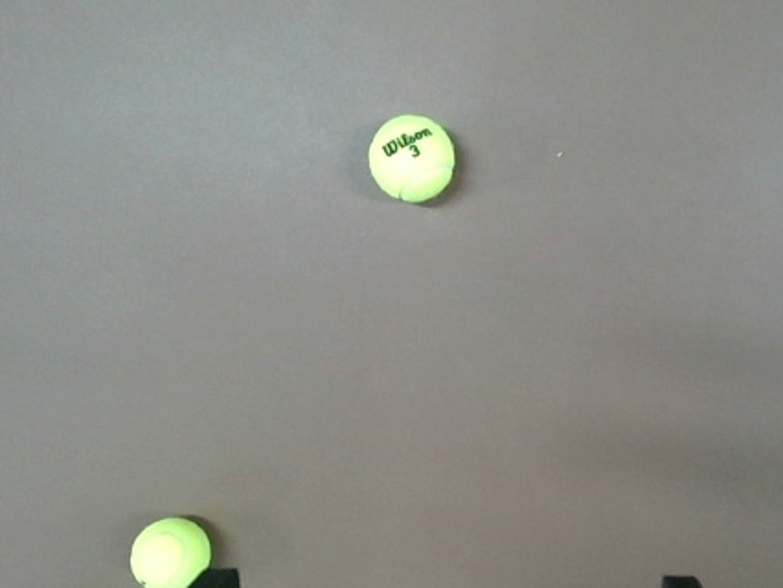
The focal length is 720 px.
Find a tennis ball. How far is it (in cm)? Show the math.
Location: (410, 153)
Edge pixels: (372, 145), (452, 172)
Size in the image = √((452 − 372)² + (172 − 145)²) = 84 px
Physical size ≈ 6.7 cm
Distance from the camera = focal length × physical size ÷ size in the image = 720 × 6.7 ÷ 84 = 57.4 cm
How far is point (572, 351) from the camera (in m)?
0.643
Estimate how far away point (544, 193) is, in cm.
62.0
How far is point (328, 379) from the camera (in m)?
0.655
